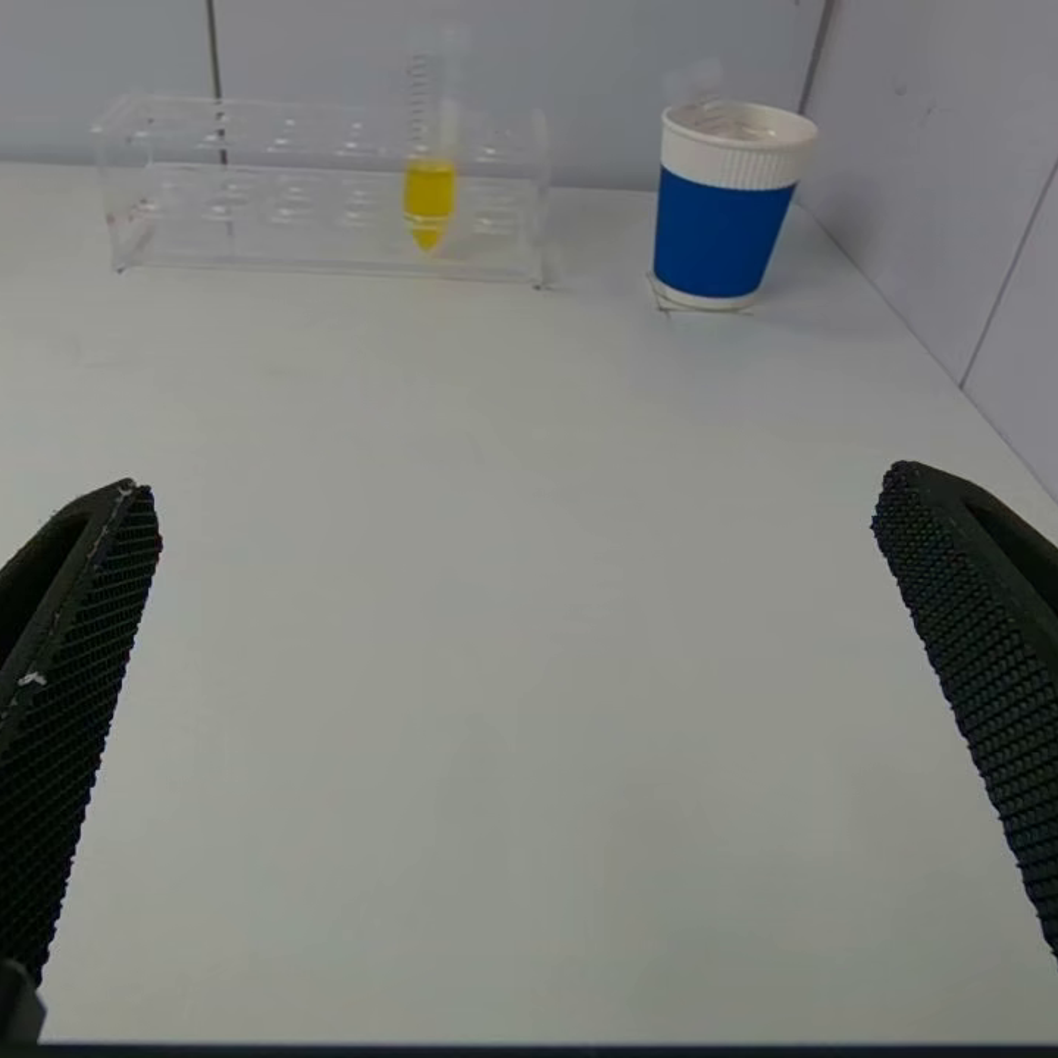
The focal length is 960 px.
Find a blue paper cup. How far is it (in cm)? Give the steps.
Location: (753, 141)
Opposite edges: (727, 309), (741, 102)
Size in the image = √((741 − 727)² + (309 − 102)²) = 207 px
Physical size ≈ 10.8 cm
Depth = focal length × physical size / size in the image = 960 × 10.8 / 207 = 50.1 cm
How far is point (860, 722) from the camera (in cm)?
28.6
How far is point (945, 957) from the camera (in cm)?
22.8
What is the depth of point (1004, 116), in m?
0.429
